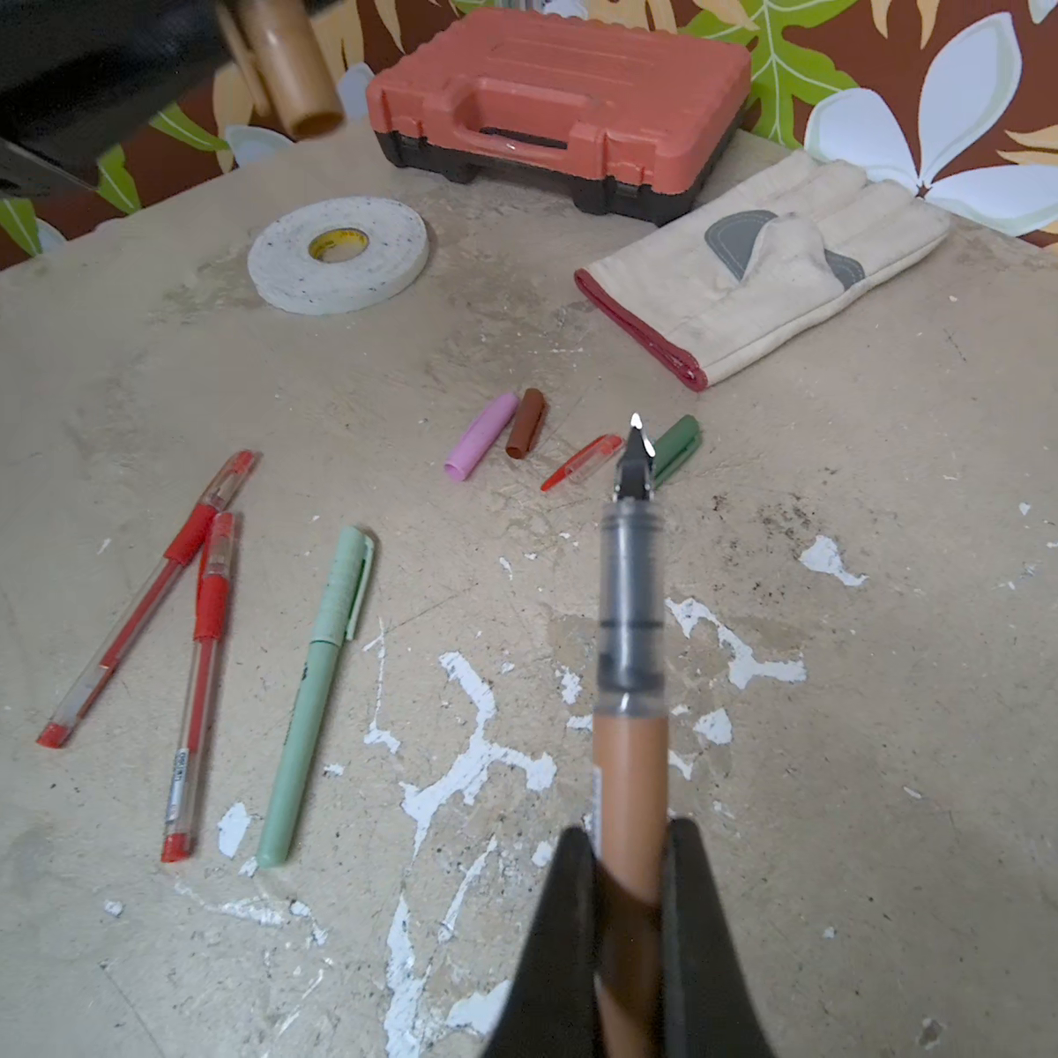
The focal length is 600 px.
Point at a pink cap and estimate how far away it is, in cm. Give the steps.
Pixel: (481, 435)
Edge pixels: (450, 476), (512, 393)
Size in pixels = √((512 − 450)² + (476 − 393)²) = 104 px
Actual size ≈ 5.8 cm
Distance = focal length × actual size ÷ size in pixels = 600 × 5.8 ÷ 104 = 33.5 cm
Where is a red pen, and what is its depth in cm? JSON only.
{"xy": [217, 497], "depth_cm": 30.3}
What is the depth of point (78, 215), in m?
0.475
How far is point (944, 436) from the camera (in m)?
0.330
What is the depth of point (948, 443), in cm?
32.7
